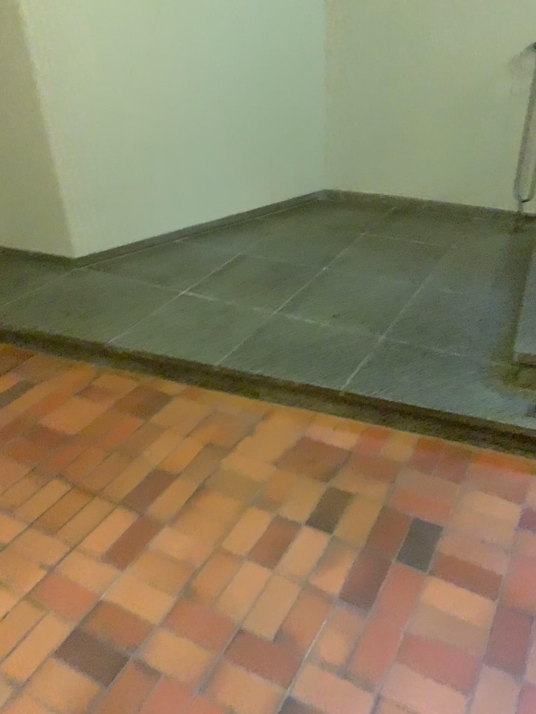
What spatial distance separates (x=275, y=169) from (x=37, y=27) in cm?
172

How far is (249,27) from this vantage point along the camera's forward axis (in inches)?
139

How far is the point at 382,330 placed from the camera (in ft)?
8.93

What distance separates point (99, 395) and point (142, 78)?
1785mm

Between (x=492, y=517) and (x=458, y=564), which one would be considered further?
(x=492, y=517)

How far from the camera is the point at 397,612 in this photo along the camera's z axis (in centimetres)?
169

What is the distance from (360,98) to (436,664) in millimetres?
3447

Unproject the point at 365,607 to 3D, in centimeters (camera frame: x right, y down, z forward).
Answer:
(28, 70, 171)

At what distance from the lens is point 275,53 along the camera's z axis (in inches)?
146

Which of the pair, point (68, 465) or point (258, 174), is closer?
point (68, 465)

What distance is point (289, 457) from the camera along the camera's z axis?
226cm

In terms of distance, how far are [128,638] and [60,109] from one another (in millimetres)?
2550

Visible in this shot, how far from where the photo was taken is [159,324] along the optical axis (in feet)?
9.31

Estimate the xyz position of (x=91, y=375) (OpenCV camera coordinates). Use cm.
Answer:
(-81, 8, 277)

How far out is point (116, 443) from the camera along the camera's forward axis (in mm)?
2375

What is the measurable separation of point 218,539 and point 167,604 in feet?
0.88

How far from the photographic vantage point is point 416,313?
2.85m

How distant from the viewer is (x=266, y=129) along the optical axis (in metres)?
3.91

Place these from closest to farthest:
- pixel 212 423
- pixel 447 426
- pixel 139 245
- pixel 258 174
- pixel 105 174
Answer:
pixel 447 426 < pixel 212 423 < pixel 105 174 < pixel 139 245 < pixel 258 174

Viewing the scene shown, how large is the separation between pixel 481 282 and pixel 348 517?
1667mm

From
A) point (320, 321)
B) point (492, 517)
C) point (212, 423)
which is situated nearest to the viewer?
point (492, 517)

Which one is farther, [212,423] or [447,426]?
[212,423]

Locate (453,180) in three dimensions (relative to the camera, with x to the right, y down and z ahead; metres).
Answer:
(1.21, -1.15, 3.91)
